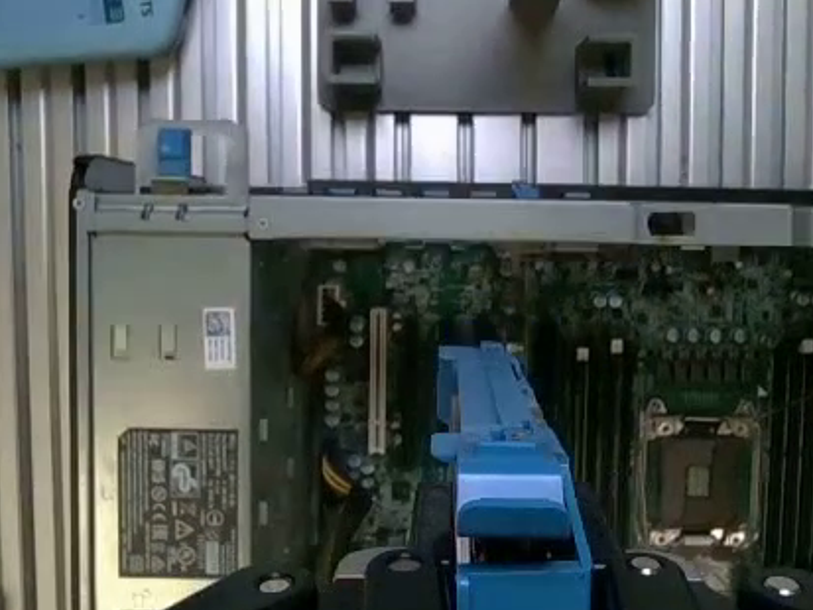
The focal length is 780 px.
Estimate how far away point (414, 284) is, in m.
0.469
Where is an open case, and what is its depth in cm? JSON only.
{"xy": [607, 211], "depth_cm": 31.6}
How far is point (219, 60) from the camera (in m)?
0.472
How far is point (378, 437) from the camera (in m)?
0.461
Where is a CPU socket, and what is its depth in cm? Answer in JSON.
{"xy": [695, 479], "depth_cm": 47.7}
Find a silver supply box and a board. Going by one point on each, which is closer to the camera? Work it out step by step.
Silver supply box: pixel (176, 441), depth: about 32.2 cm
Board: pixel (705, 323), depth: about 47.3 cm
Compare the depths: 32.2 < 47.3
Closer to the camera: silver supply box
